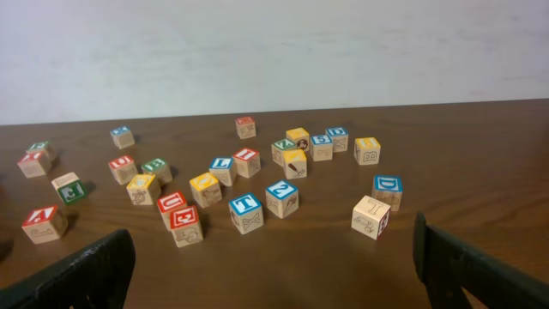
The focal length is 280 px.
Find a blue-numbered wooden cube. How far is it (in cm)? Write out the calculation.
Pixel: (281, 197)
Edges: (281, 180), (283, 217)
Span in pixels = sqrt((283 - 281)**2 + (217 - 180)**2) = 37 px
True span ~ 4.5 cm
Depth = focal length * true span / span in pixels = 280 * 4.5 / 37 = 34.1 cm
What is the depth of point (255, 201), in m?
0.322
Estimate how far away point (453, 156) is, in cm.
42.7
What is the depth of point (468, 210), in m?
0.329
